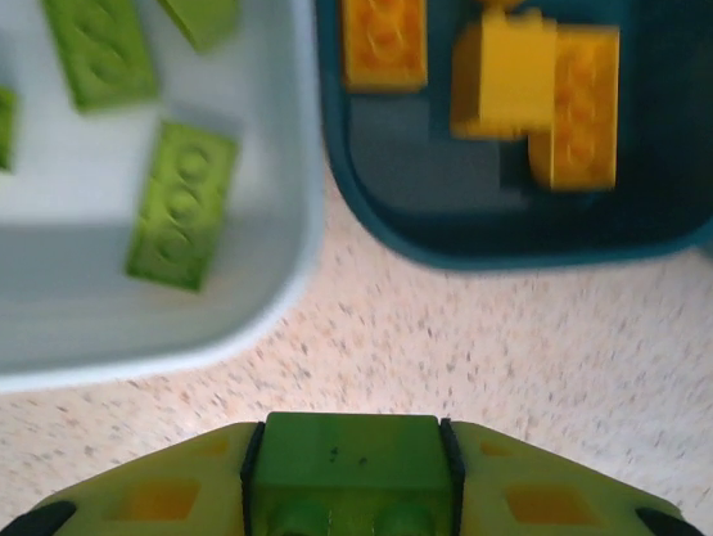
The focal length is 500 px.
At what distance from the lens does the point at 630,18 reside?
0.232 m

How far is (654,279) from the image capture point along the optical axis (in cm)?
25.8

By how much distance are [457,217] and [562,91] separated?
0.068 metres

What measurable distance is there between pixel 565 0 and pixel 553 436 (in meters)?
0.211

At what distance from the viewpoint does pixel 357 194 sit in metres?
0.158

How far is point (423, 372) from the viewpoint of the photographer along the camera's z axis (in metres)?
0.240

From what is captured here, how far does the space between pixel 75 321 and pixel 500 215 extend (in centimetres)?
19.3

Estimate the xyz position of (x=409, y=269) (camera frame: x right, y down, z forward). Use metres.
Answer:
(0.024, 0.001, 0.233)

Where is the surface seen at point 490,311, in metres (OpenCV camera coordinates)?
(0.064, 0.021, 0.243)

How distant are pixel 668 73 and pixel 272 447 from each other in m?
0.234

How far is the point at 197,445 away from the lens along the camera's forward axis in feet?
0.255

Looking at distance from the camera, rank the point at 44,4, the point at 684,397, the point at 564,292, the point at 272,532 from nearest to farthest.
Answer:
the point at 272,532 → the point at 44,4 → the point at 564,292 → the point at 684,397

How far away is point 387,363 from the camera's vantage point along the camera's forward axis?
23.6 centimetres

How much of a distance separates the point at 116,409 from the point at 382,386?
0.119 meters

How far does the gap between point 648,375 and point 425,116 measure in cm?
17.9

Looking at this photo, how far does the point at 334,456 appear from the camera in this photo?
0.260ft

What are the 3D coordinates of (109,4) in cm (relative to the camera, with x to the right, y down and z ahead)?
(-9.3, -9.9, 18.4)

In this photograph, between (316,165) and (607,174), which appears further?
(607,174)

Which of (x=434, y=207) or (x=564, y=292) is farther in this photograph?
(x=564, y=292)

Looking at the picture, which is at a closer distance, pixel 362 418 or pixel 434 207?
pixel 362 418

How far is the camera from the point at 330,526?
0.244 ft

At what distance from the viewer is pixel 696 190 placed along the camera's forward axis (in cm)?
20.0

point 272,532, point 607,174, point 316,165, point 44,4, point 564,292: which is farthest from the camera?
point 564,292
